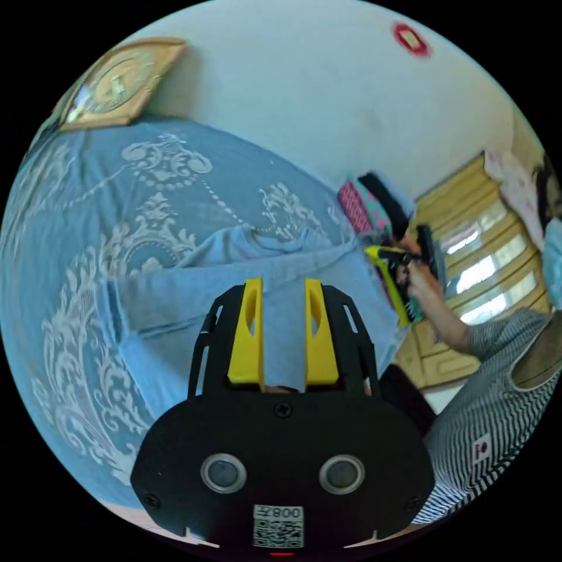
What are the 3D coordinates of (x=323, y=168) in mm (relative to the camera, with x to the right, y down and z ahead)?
(326, -934, 1093)

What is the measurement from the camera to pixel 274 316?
37.1 centimetres

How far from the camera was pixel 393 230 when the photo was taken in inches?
42.06

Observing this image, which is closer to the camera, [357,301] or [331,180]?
[357,301]

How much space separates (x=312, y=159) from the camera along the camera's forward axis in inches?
39.14

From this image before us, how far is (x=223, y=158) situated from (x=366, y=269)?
0.948 meters

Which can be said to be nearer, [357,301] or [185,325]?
[185,325]

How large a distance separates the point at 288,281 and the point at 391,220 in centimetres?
106.0

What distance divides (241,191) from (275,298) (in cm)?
40.3

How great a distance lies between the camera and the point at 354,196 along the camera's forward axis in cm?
110.3

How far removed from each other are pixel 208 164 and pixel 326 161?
98.1cm

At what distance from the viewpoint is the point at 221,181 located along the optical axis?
47.7cm

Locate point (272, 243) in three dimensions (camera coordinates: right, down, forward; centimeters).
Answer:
(-2.9, -12.4, 47.1)

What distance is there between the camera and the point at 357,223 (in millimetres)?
1082

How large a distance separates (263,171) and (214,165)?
0.269 meters

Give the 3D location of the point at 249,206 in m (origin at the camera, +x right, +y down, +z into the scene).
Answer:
(-0.110, -0.268, 0.508)

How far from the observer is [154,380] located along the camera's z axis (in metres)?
0.165

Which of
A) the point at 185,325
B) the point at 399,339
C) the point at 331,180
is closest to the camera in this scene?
the point at 185,325

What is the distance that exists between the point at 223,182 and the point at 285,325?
505mm

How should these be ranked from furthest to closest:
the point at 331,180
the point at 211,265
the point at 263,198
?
the point at 331,180 > the point at 263,198 > the point at 211,265

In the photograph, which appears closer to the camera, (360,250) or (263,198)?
(263,198)

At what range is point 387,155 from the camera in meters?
0.997

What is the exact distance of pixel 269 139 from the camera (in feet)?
2.570
